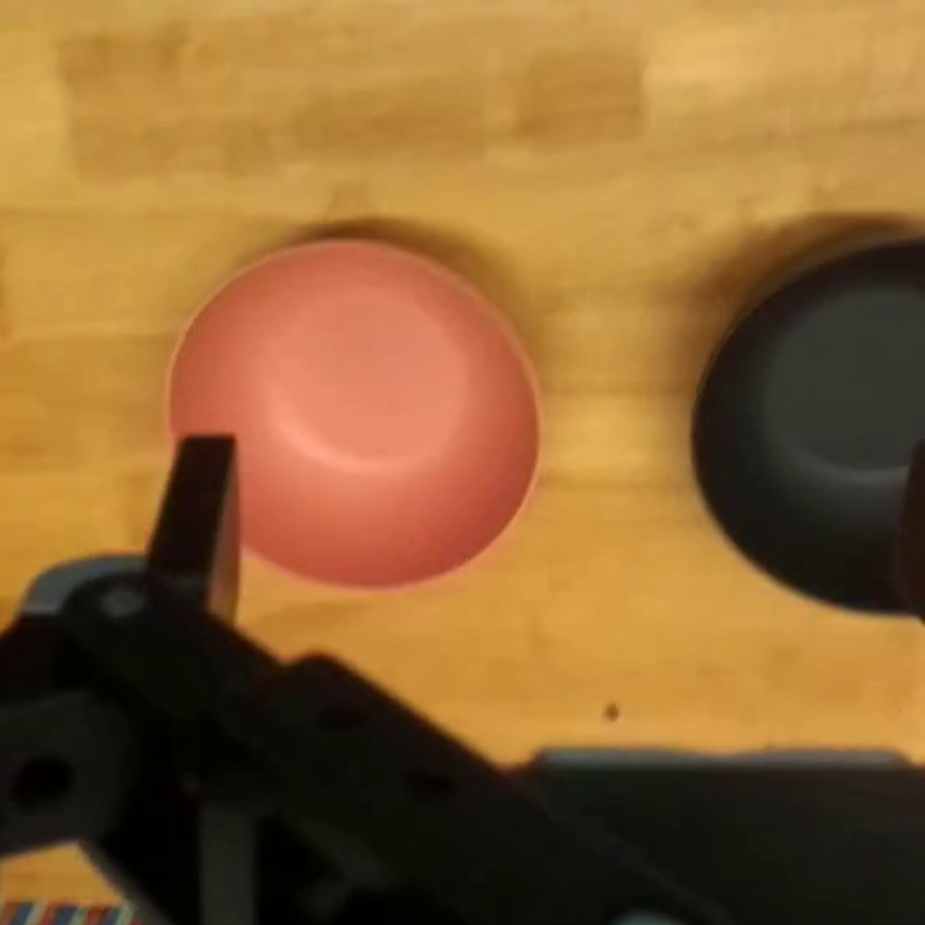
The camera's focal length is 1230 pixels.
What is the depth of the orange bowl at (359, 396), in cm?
60.8
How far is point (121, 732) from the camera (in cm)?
11.1
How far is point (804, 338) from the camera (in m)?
0.567
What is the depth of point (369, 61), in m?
0.568
